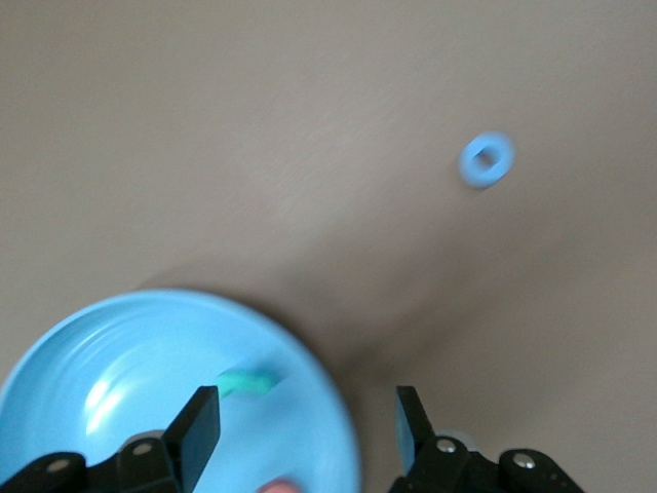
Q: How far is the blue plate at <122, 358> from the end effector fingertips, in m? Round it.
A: roughly 0.12 m
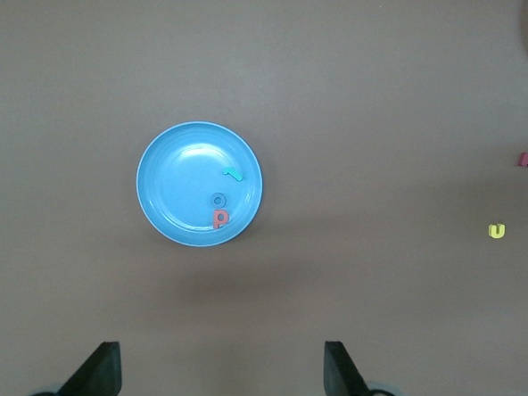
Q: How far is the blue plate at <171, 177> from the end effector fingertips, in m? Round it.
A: roughly 0.43 m
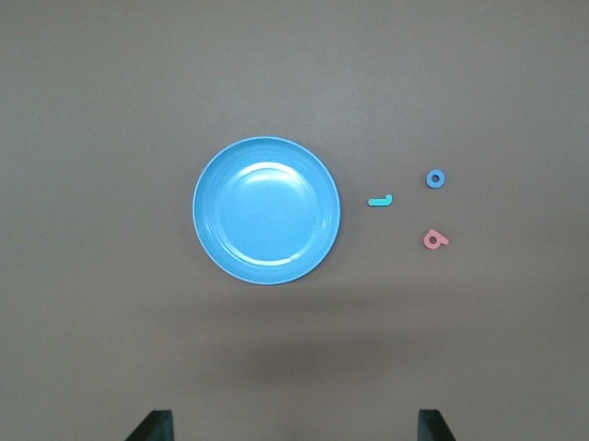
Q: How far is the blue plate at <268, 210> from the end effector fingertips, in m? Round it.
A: roughly 0.44 m
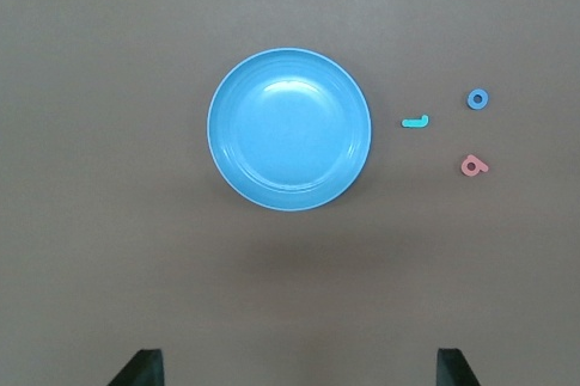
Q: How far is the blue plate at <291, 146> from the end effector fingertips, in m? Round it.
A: roughly 0.43 m
